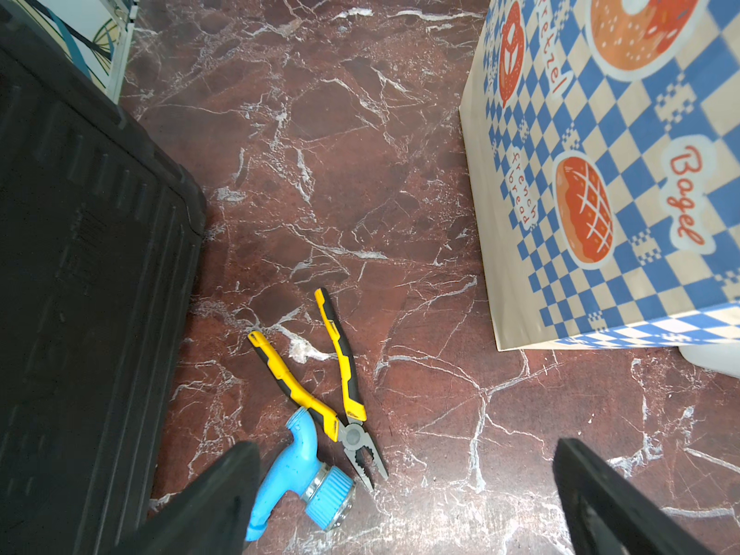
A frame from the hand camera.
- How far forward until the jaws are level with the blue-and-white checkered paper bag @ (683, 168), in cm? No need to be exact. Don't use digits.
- four centimetres
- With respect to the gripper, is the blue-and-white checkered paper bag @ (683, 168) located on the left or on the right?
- right
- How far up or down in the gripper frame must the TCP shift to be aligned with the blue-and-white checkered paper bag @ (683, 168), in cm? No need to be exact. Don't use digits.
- up seven centimetres
